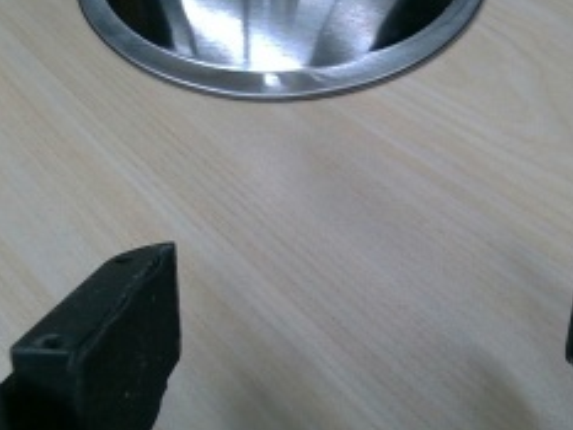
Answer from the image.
Question: distance camera point [407, 202]
[mm] Format: JSON
Answer: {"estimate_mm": 143}

Question: Report the depth value at point [57, 197]. [mm] Format: JSON
Answer: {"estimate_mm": 152}

Question: Please tell me whether point [30, 249] or point [138, 114] is farther from the camera. Format: JSON
Answer: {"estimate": "point [138, 114]"}

Question: point [347, 242] further than 90mm from cam
Format: JSON
Answer: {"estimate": true}

Question: Say whether point [55, 219] is located less than 300mm from the camera that shot this. Format: JSON
Answer: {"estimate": true}

Question: Report the depth value at point [188, 175]. [mm] Format: JSON
Answer: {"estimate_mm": 153}

